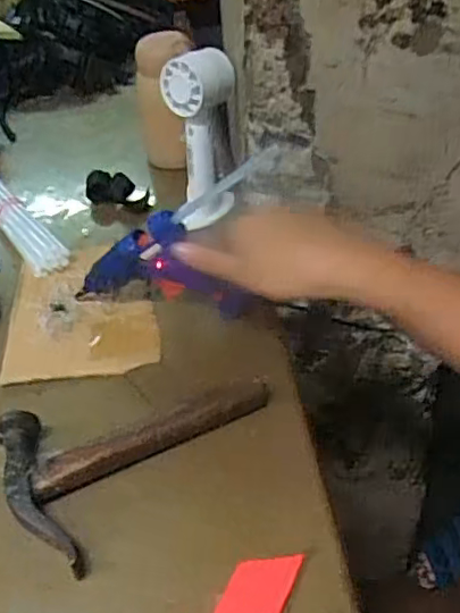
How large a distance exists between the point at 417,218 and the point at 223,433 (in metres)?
0.29

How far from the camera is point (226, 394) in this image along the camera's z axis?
18.40 inches

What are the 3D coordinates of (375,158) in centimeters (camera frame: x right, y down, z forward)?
(12.4, -12.8, 56.8)

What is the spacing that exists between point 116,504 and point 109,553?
0.106ft

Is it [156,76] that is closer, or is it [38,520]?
[38,520]

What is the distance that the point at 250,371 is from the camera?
55.0cm

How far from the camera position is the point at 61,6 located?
1.01 meters

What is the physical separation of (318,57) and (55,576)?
1.348ft

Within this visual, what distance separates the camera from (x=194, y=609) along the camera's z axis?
0.37 m

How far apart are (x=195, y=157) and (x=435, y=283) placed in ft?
0.94

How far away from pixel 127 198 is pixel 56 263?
143mm

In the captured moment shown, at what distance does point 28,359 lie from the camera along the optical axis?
51.8 centimetres

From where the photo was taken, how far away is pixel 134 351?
52.2 centimetres

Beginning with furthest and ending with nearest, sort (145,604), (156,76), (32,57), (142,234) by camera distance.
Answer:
1. (32,57)
2. (156,76)
3. (142,234)
4. (145,604)

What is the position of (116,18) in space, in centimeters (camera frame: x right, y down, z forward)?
(-18.1, -45.8, 102.0)

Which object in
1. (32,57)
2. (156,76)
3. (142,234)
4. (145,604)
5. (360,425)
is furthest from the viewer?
(32,57)

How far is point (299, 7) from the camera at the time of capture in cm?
47.6

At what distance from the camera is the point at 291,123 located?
54.3 cm

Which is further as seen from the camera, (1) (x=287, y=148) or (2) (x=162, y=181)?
(2) (x=162, y=181)

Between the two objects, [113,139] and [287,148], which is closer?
[287,148]

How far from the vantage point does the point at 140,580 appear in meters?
0.38

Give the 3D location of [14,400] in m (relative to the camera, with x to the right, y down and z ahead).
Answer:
(-0.168, 0.073, 0.496)

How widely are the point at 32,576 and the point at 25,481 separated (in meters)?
0.06
